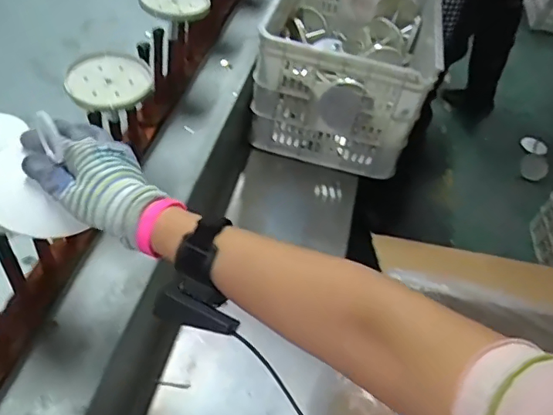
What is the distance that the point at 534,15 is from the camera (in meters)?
2.52

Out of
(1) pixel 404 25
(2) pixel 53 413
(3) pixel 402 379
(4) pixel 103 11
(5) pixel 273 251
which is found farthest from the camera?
(1) pixel 404 25

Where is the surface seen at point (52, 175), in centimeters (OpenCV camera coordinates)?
(-20.1, -2.8, 45.6)

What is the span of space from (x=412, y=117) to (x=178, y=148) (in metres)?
0.47

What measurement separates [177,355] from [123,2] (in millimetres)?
743

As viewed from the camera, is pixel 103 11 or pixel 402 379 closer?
pixel 402 379

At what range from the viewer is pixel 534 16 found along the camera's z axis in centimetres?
251.5

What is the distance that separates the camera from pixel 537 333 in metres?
0.76

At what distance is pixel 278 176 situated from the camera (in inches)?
42.83

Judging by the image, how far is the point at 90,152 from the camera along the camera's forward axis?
0.46 metres

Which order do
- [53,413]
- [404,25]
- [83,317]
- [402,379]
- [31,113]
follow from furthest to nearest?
[404,25]
[31,113]
[83,317]
[53,413]
[402,379]

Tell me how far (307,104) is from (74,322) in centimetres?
61.6

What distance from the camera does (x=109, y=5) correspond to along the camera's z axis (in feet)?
3.52

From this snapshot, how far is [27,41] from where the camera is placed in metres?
1.00

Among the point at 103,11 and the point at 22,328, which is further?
the point at 103,11

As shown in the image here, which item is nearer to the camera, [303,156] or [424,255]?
[424,255]

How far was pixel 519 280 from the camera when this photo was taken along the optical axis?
899 millimetres

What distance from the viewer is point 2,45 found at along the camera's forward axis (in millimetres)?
983

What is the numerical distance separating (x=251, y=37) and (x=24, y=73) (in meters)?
0.46

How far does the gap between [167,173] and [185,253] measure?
0.42 metres

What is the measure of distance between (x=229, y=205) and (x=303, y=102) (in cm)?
25.6

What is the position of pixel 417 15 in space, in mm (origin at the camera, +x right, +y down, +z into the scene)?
(335, -456, 1210)

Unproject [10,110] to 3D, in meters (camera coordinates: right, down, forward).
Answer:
(-0.461, -0.168, 0.872)
